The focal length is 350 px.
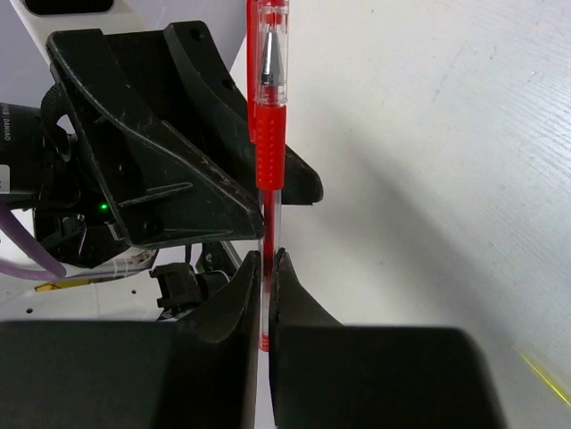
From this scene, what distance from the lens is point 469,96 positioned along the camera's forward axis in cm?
34.7

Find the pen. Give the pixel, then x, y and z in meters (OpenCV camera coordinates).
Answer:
[269, 126], at (-0.005, -0.031, 0.116)

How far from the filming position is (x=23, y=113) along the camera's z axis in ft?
0.68

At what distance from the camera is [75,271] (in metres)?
0.31

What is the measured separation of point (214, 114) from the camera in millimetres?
175

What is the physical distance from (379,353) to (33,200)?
0.26 m

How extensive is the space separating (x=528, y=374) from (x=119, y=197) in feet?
1.19

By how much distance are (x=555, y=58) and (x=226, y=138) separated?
305mm

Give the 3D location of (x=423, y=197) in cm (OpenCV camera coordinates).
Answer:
(15.0, -2.5, 38.1)

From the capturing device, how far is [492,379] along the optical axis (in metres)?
0.33

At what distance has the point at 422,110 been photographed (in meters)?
0.38

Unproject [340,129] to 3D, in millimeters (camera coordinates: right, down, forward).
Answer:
(72, -120, 462)

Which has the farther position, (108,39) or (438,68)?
(438,68)

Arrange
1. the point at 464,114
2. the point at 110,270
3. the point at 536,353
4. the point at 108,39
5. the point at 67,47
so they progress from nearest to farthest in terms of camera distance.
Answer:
the point at 67,47
the point at 108,39
the point at 536,353
the point at 464,114
the point at 110,270

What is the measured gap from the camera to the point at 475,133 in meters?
0.34

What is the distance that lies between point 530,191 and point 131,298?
48.4 cm

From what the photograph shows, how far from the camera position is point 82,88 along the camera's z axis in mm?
142

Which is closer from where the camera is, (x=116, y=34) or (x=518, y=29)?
(x=116, y=34)
